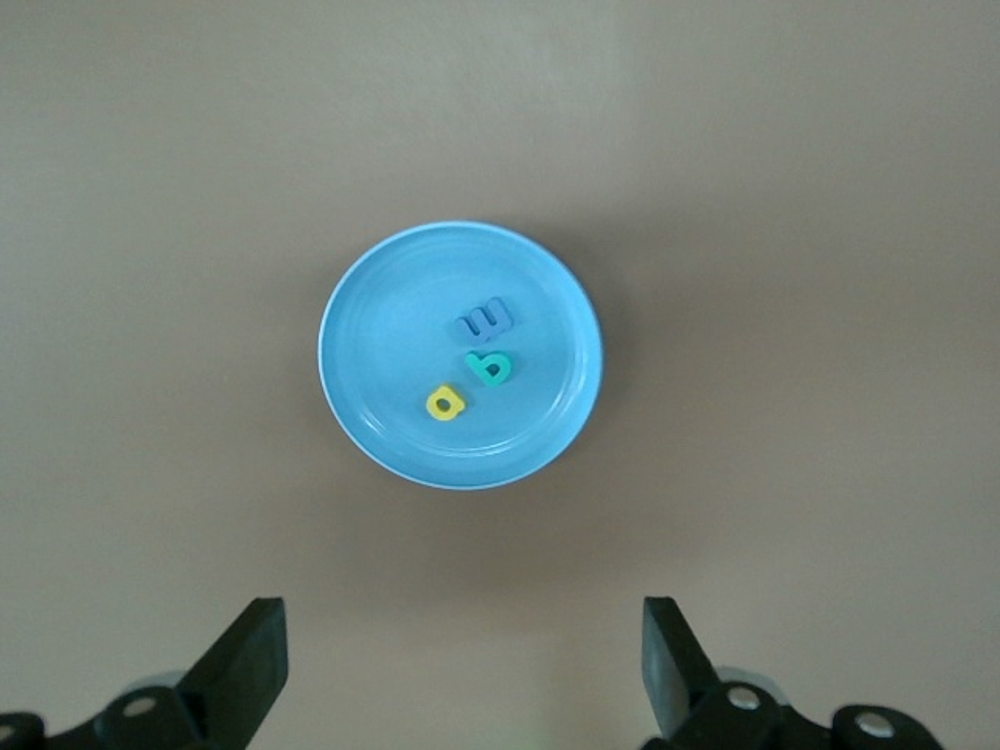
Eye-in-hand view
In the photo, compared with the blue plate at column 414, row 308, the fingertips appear lower.
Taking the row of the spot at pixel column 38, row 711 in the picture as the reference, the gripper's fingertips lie above it.
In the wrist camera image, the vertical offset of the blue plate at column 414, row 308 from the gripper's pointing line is 4 inches up.
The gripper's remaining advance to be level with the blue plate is 11 inches.
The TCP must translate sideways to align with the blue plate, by 2 inches left.
